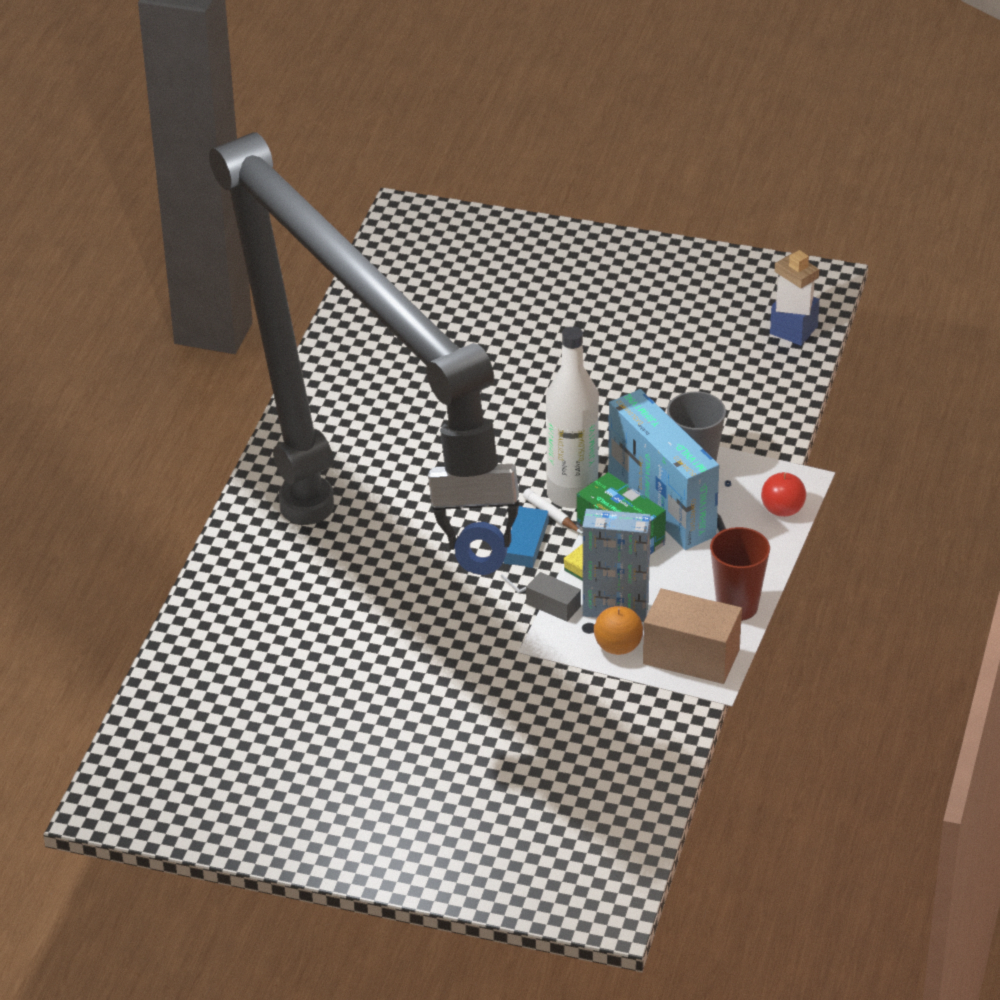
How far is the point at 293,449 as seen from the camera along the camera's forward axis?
15.242ft

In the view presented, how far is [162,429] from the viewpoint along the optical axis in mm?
6089

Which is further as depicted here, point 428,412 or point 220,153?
point 428,412

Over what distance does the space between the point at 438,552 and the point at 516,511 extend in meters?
0.456

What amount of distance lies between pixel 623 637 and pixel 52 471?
1.856m

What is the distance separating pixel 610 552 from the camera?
447.3cm

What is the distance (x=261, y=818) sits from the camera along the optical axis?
14.069ft

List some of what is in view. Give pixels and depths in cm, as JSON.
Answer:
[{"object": "block", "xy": [794, 275], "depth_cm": 493.9}, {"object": "cup", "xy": [739, 567], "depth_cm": 446.8}]

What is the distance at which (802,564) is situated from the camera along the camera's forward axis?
578.5 centimetres

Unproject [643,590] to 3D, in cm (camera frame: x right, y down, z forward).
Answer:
(20.1, 12.7, 451.2)

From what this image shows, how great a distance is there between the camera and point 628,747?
437.5 centimetres

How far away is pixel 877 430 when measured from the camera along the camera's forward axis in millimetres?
6056

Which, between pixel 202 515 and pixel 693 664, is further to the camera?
pixel 202 515

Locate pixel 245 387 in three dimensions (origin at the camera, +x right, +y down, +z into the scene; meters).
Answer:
(-0.488, -0.216, 6.178)

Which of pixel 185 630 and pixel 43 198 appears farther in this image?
pixel 43 198

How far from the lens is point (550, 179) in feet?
21.861

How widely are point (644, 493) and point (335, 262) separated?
67.1cm

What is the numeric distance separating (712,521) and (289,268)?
1.999m
